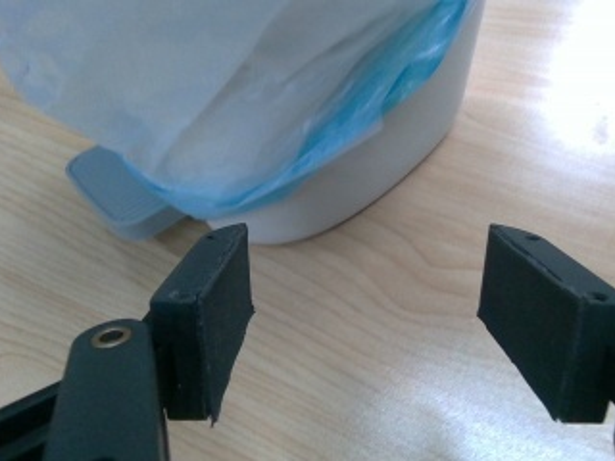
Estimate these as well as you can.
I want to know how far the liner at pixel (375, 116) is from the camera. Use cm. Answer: 13.6 centimeters
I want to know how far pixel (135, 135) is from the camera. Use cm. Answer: 14.2 centimeters
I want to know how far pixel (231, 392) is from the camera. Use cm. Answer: 15.6 centimeters
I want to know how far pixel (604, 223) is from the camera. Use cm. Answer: 18.1 centimeters
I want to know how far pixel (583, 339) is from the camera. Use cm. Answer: 6.5 centimeters
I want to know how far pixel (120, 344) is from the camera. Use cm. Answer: 6.4 centimeters
